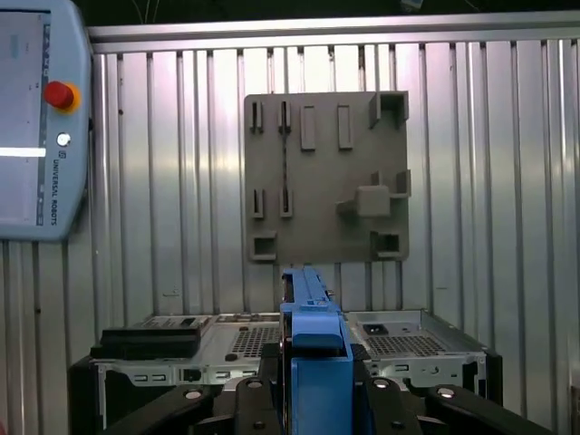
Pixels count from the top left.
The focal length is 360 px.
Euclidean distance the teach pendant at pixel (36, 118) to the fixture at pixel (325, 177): 36 centimeters.
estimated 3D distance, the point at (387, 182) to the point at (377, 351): 22 centimeters.
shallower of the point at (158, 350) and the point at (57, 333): The point at (158, 350).
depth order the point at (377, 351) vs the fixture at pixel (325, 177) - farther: The fixture at pixel (325, 177).
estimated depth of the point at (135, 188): 47 centimeters.
